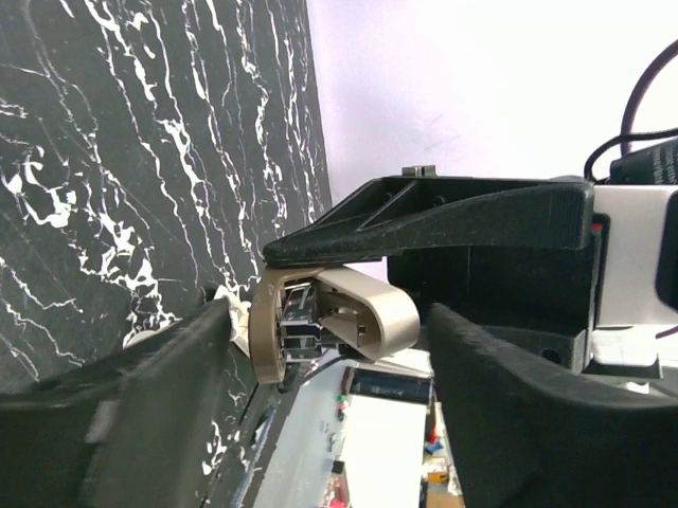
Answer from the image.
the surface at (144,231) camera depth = 308 millimetres
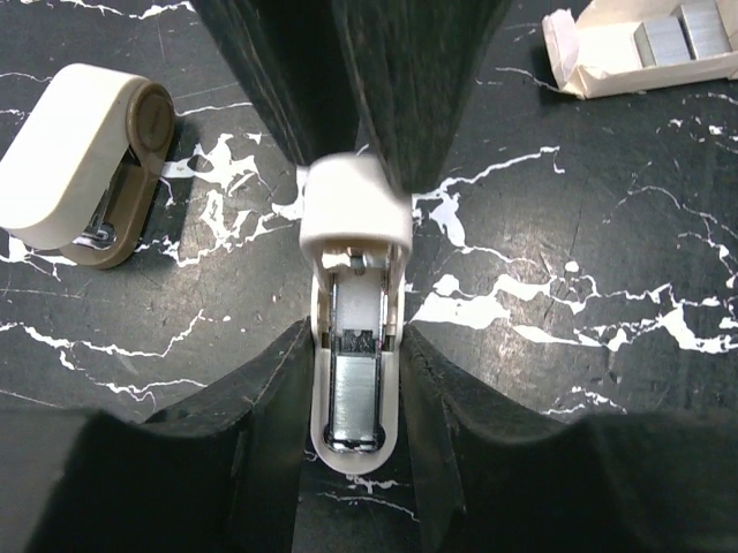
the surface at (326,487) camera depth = 147 millimetres
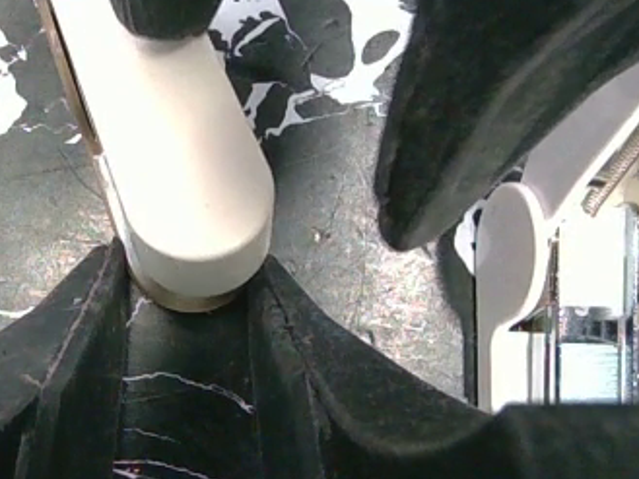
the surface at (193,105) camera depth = 113 millimetres
